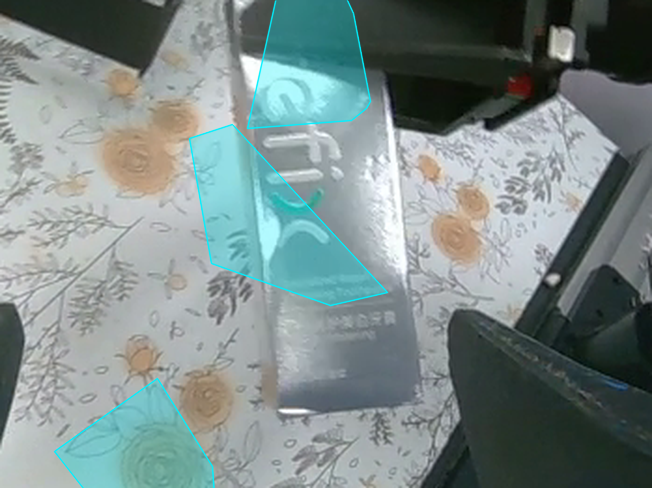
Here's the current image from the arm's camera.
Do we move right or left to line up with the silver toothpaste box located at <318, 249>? right
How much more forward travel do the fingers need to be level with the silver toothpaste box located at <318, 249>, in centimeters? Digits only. 5.0
